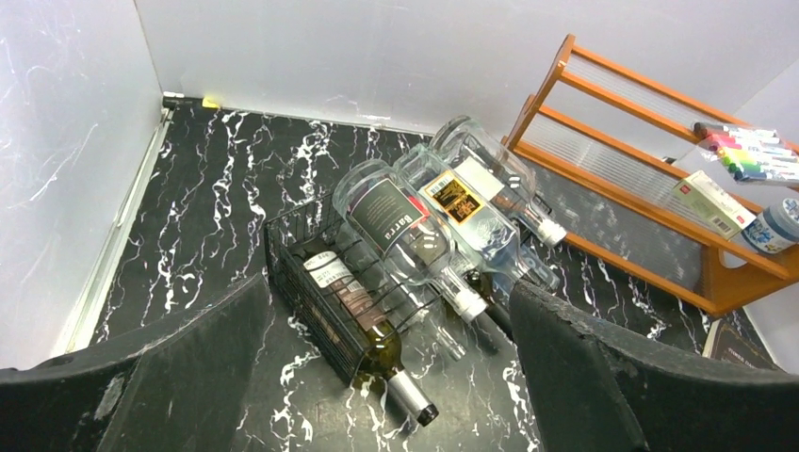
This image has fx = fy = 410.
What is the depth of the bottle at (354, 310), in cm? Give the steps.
Actual span ≈ 27.6 cm
Endpoints: (314, 239), (420, 424)
Apparent span = √((420 − 314)² + (424 − 239)²) = 213 px
Distance = focal length × actual span / apparent span = 410 × 27.6 / 213 = 53.1 cm
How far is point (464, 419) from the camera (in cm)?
55.8
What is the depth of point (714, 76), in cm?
81.6
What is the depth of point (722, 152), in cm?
50.1
